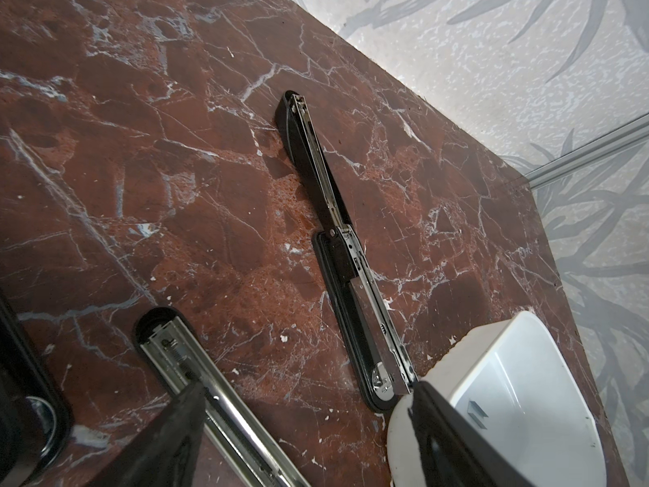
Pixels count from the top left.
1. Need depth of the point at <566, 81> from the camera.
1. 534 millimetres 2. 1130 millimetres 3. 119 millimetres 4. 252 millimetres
1
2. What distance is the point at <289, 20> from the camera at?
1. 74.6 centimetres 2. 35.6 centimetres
2
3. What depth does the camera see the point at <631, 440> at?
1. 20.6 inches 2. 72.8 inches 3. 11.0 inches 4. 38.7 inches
1
